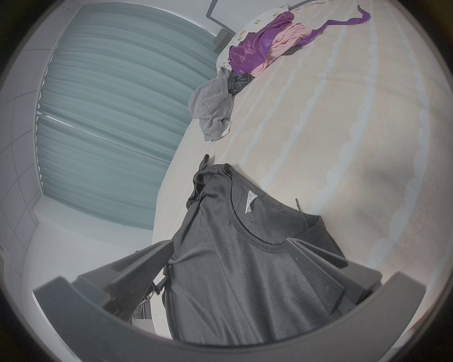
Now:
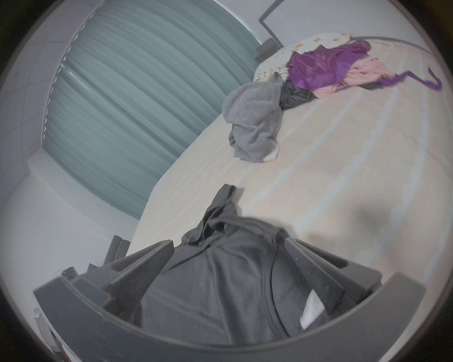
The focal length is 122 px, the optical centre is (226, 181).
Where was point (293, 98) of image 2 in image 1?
[237, 83]
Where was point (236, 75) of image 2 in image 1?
[201, 71]
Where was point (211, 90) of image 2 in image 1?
[183, 92]
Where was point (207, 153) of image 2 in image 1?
[191, 147]
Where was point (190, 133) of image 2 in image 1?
[176, 136]
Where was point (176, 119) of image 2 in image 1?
[160, 128]
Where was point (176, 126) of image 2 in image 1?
[161, 134]
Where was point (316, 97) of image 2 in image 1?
[253, 77]
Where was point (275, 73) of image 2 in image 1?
[222, 68]
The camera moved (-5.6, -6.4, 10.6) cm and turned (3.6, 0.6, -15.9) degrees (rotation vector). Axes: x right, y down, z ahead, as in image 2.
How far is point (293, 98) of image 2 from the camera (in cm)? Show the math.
Match in image 1: (237, 83)
Lens distortion: too large to triangulate
Depth ≈ 25.9 cm
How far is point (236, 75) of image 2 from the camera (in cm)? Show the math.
Match in image 1: (201, 71)
Lens distortion: too large to triangulate
Depth ≈ 107.9 cm
